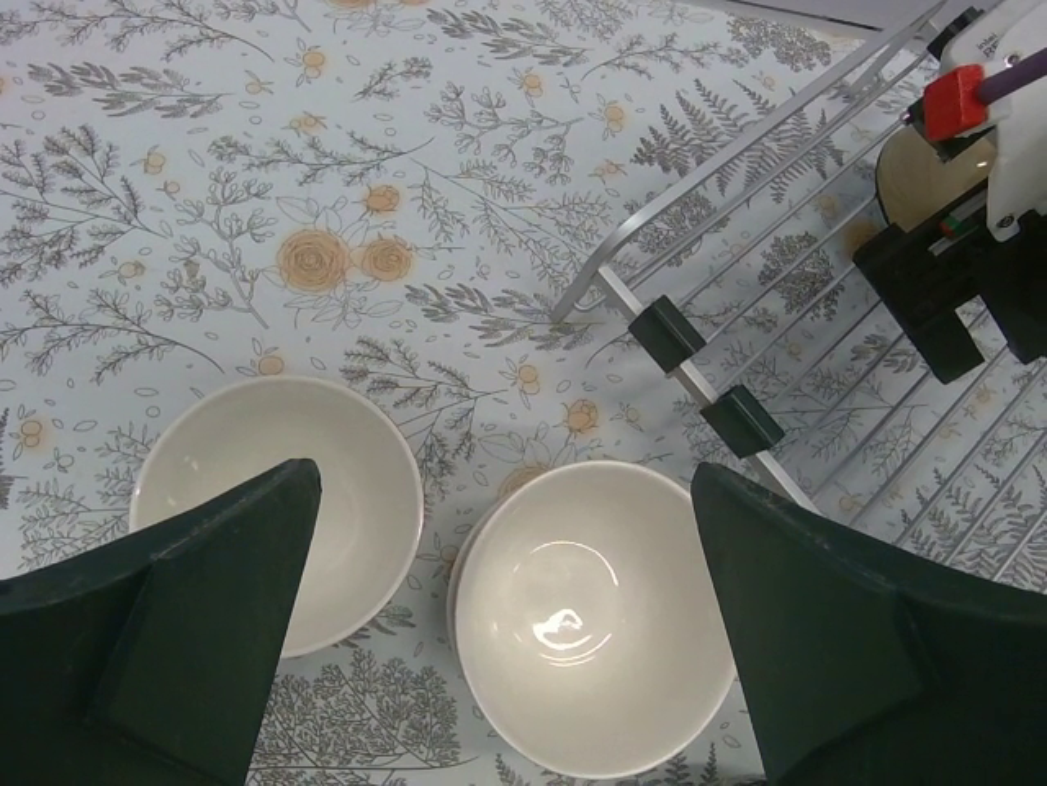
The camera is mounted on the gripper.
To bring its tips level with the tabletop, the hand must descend 191 mm.
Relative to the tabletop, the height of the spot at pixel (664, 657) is 59 mm.
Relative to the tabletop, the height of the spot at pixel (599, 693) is 48 mm.
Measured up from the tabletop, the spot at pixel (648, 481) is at 91 mm.
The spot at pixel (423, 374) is 0 mm above the tabletop.
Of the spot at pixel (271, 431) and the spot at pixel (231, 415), the spot at pixel (231, 415) is higher.
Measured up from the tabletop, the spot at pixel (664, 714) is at 74 mm.
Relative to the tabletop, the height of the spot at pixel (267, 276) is 0 mm.
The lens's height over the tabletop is 338 mm.
